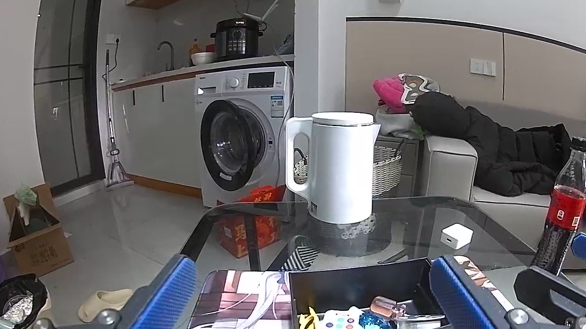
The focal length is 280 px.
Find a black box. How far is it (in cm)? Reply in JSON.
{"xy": [402, 282], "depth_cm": 32.8}
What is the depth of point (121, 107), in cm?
195.0
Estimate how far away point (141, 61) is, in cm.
216.6
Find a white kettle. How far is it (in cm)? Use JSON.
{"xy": [336, 189], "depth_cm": 57.7}
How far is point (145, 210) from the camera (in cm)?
163.6
